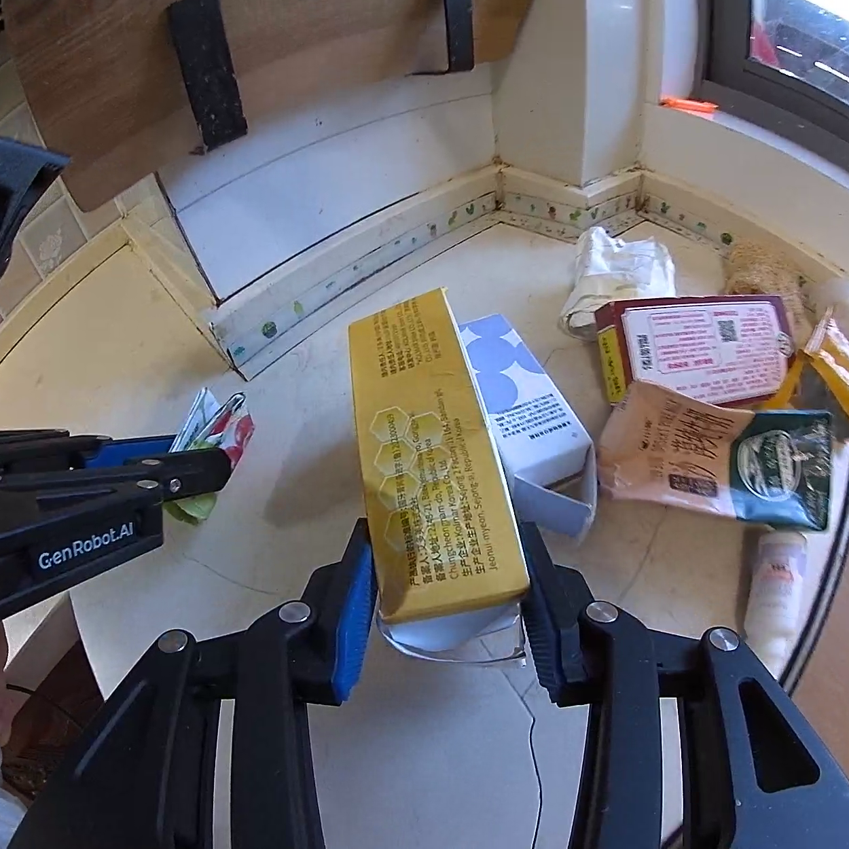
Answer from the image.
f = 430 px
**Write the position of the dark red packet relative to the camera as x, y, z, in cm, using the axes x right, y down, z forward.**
(12.1, -3.5, 17.0)

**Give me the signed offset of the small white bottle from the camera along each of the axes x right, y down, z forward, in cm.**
(13.3, 6.2, 12.1)

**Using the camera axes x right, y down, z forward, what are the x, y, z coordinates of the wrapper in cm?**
(-10.5, 0.3, 17.5)

